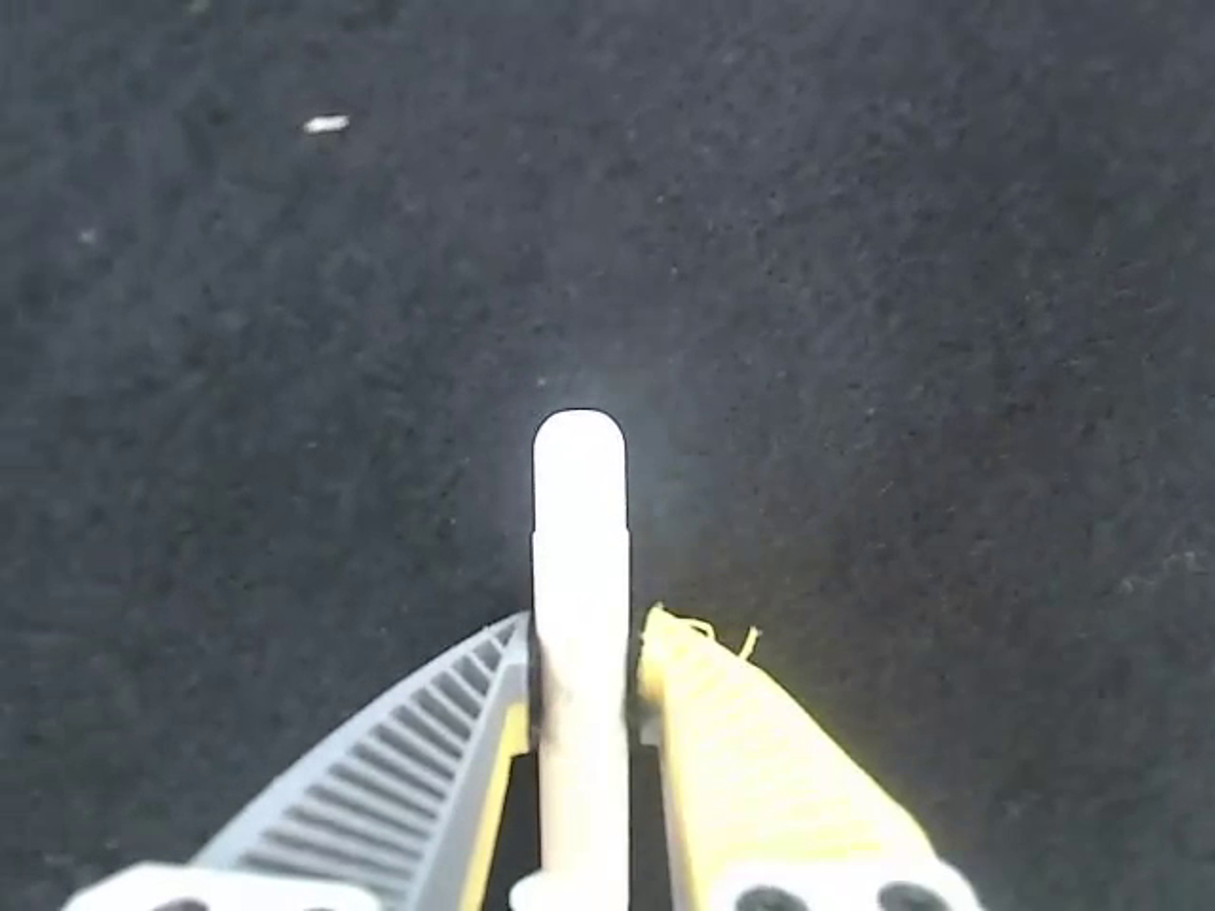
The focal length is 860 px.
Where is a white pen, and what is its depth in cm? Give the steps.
Location: (579, 572)
Opposite edges: (540, 660), (627, 660)
Size in the image = 627 - 540 = 87 px
Physical size ~ 1.3 cm
Distance = focal length * physical size / size in the image = 860 * 1.3 / 87 = 12.9 cm
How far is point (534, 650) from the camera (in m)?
0.13
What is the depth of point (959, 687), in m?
0.15
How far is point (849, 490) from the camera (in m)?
0.14
